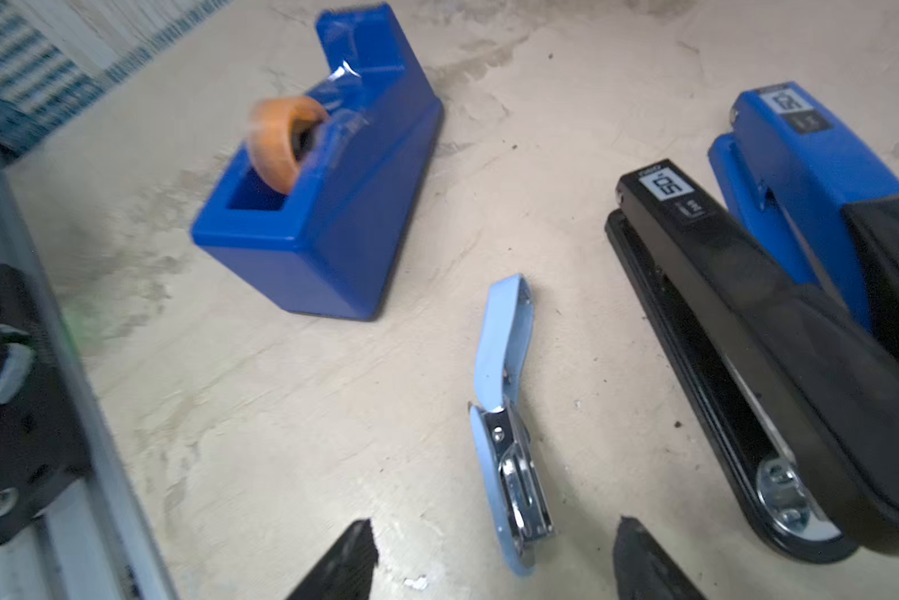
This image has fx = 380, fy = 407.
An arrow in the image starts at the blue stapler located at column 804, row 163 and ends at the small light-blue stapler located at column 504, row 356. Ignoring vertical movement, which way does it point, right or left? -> left
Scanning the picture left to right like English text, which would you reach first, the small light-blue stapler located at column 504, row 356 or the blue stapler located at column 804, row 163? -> the small light-blue stapler
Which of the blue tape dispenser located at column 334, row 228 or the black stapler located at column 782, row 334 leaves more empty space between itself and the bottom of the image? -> the blue tape dispenser
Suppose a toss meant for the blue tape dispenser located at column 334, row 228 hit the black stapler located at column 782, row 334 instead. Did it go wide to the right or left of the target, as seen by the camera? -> right
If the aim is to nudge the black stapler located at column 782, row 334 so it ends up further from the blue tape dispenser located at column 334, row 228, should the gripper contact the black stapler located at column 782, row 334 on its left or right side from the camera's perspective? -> left
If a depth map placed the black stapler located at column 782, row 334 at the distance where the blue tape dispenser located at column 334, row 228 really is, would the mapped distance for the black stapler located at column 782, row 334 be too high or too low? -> too high
